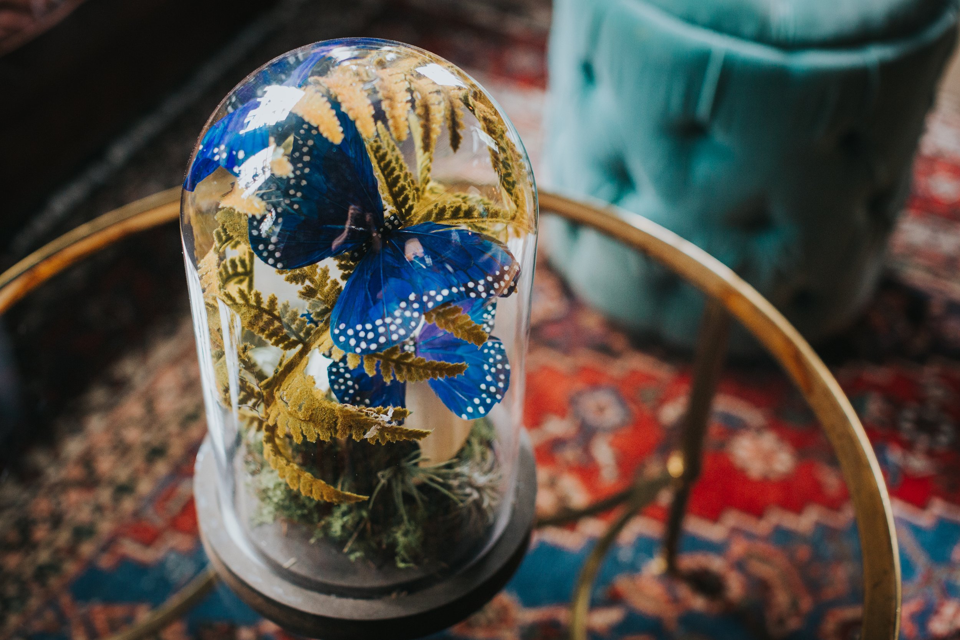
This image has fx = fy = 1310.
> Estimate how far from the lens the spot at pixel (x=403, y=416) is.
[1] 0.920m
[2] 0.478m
[2] 0.478m
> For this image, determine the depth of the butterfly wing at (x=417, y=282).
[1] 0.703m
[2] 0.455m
[2] 0.455m
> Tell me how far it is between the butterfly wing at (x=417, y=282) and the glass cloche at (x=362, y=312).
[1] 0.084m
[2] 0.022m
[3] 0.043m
[2] 0.022m
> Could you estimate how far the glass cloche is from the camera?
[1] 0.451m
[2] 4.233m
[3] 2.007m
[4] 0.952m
[1] 0.451m
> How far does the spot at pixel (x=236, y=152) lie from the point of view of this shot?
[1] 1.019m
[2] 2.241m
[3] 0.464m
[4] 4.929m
[3] 0.464m
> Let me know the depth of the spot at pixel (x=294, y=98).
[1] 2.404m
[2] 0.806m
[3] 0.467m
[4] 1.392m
[3] 0.467m
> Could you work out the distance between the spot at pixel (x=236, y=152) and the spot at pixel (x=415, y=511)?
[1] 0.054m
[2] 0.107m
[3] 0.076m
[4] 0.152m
[4] 0.152m
